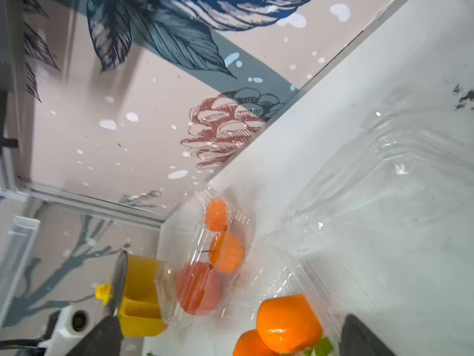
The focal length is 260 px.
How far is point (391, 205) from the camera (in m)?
0.236
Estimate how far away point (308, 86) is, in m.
0.412
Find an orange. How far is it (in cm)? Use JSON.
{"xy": [288, 325], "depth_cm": 23.4}
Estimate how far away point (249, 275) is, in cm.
38.5
